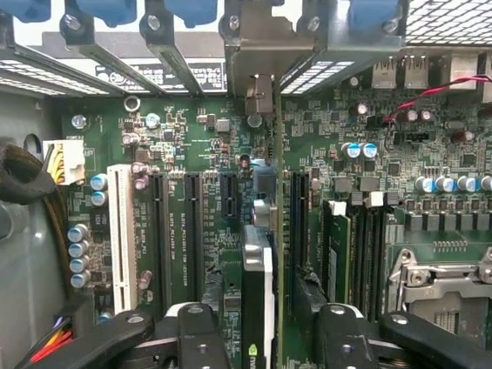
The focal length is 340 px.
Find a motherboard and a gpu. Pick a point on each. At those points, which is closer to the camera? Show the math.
Motherboard: pixel (184, 129), depth ≈ 19.8 cm
Gpu: pixel (259, 303), depth ≈ 13.4 cm
Depths: 13.4 < 19.8
Answer: gpu
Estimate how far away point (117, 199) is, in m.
0.190
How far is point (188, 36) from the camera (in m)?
0.196
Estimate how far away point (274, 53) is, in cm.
9.4
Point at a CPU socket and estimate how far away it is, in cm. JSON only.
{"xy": [448, 289], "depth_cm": 20.8}
